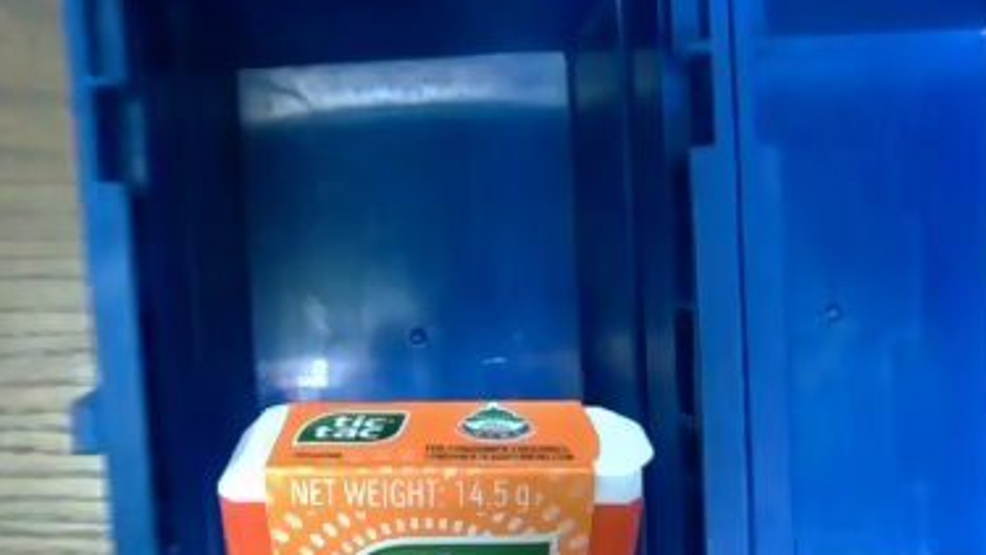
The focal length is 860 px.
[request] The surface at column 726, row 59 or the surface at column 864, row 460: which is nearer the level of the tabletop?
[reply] surface at column 864, row 460
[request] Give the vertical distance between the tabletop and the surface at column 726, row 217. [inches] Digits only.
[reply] 3
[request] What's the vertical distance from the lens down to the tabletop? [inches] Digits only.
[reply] 8
